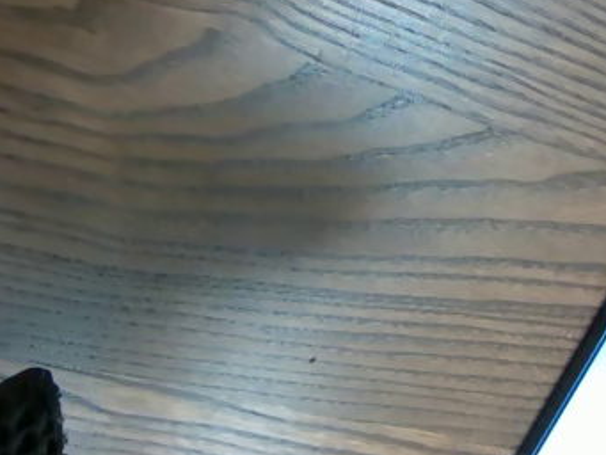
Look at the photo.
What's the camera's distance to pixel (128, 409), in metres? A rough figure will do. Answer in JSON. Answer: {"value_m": 0.21}
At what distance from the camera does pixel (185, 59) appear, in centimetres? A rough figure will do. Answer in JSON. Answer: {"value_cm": 17}
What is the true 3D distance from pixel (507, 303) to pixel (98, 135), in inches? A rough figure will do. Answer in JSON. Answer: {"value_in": 6}
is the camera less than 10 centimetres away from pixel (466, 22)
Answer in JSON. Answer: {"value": false}
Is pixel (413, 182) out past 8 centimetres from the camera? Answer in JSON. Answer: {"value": true}
